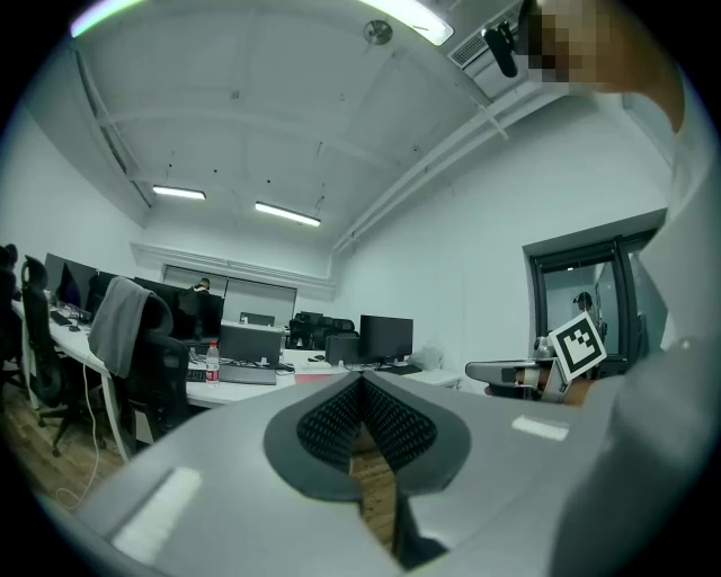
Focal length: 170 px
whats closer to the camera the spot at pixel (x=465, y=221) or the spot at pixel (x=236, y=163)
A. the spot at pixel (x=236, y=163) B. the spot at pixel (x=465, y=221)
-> B.
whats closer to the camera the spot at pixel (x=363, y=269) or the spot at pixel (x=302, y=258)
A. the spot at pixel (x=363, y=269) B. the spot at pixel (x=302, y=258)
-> A.
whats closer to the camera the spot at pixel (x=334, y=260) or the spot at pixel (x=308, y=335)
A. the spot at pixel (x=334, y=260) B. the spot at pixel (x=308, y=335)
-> B.
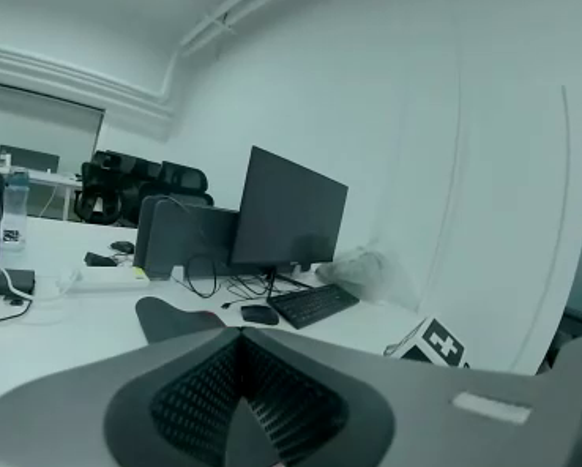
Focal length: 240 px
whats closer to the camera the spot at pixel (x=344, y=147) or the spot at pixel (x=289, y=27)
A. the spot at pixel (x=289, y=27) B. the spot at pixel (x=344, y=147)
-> B.
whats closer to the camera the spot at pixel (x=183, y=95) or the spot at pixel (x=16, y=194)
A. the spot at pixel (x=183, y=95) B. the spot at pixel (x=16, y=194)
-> B.
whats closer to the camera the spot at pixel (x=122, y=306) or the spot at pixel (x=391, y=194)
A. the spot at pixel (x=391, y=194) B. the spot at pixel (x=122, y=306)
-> B.
